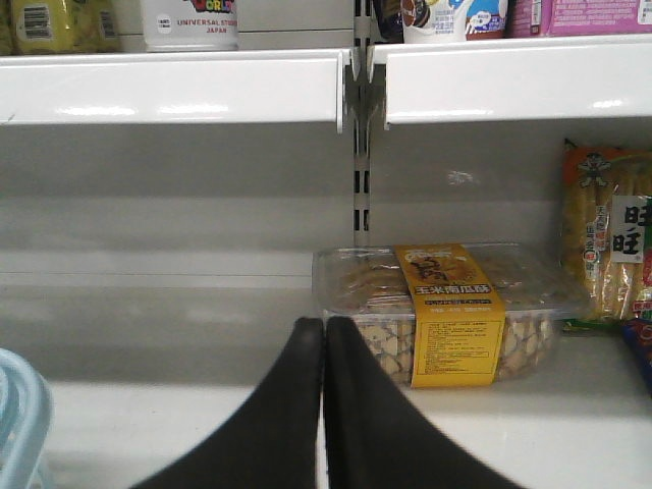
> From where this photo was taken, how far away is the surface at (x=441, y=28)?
32.1 cm
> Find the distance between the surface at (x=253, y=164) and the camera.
61.4 cm
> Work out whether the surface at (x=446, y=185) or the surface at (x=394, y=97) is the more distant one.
the surface at (x=446, y=185)
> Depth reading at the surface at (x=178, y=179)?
63.1 cm
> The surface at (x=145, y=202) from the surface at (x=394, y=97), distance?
51.4 cm
